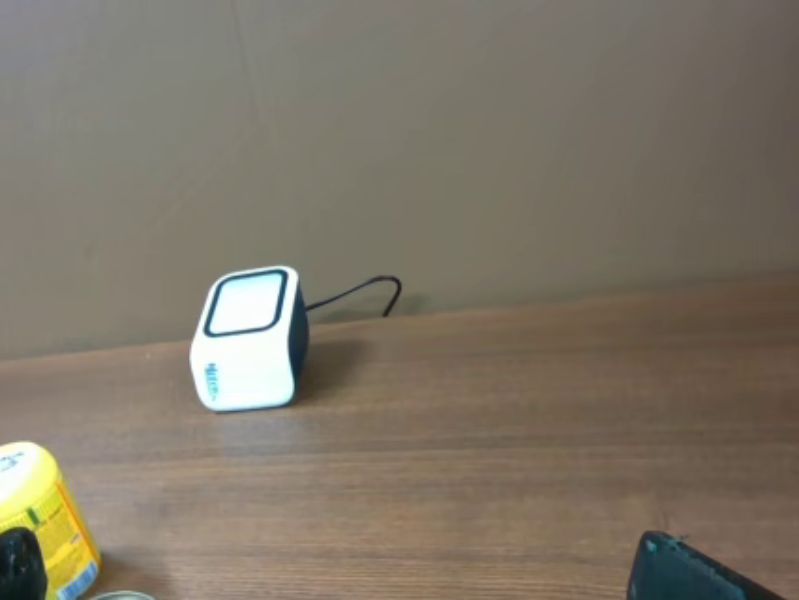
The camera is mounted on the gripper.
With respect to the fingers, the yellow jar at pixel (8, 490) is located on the left.
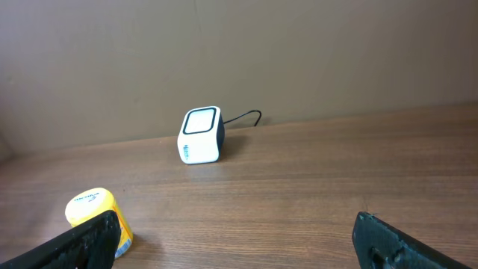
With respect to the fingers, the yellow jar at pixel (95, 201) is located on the left.
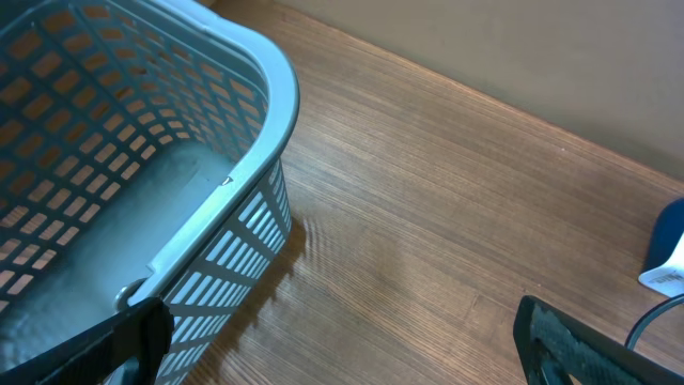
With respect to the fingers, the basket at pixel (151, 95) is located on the left.
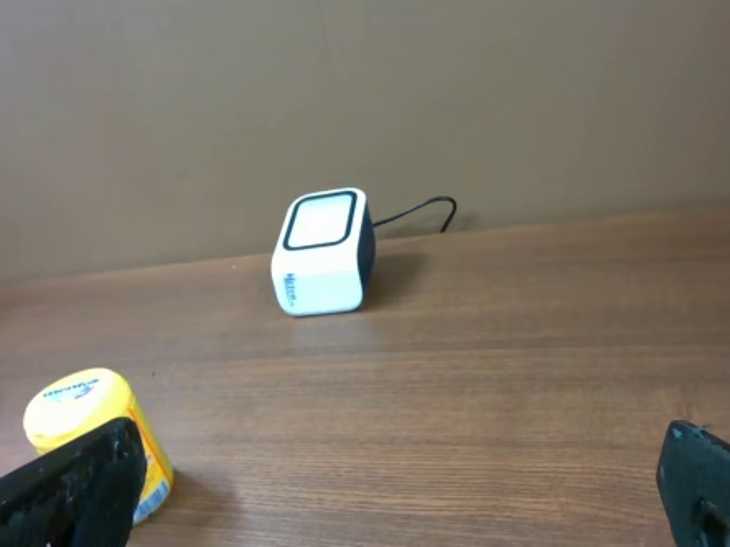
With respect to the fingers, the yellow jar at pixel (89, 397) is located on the left.
